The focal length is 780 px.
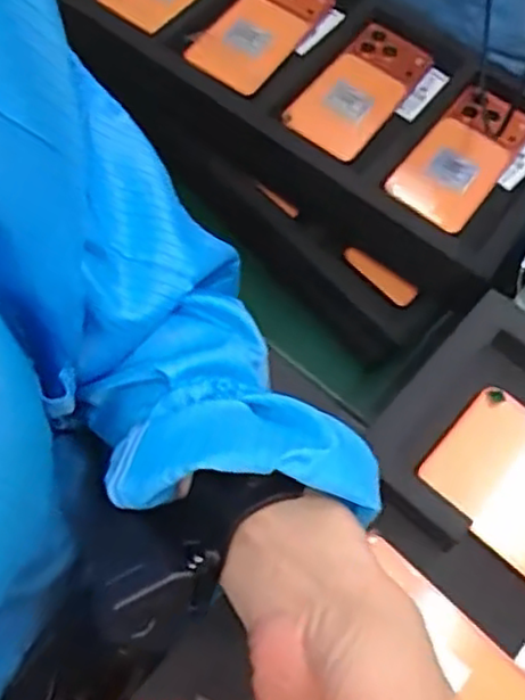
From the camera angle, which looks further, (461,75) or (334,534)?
(461,75)

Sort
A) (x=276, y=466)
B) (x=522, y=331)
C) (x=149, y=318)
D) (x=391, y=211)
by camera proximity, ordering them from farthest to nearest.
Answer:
(x=391, y=211) → (x=522, y=331) → (x=149, y=318) → (x=276, y=466)

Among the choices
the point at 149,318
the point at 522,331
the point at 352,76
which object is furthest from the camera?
the point at 352,76

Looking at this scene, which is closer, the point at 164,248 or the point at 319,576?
the point at 319,576

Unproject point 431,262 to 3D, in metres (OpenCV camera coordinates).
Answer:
(0.139, -0.072, 0.636)

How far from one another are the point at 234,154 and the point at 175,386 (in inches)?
15.53

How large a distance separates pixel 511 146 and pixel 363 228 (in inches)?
6.34

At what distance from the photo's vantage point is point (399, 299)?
684 mm

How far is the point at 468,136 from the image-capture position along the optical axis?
0.68m

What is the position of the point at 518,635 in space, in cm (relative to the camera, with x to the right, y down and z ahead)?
(12.5, 13.9, 38.4)

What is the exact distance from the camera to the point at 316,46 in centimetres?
71.9

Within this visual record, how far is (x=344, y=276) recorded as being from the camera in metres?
0.68

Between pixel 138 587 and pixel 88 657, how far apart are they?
0.17 metres

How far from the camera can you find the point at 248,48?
2.277 feet

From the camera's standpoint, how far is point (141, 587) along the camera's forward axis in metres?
0.28

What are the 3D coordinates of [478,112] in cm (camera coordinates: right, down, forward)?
(19.6, -21.5, 69.2)

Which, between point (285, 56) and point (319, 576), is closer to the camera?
point (319, 576)

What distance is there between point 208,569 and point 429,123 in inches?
20.57

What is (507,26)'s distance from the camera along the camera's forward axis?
2.619ft

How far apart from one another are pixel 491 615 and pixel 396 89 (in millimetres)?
481

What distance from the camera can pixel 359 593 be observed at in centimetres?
26.3

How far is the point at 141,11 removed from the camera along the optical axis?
70.7cm

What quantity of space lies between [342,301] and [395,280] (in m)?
0.05
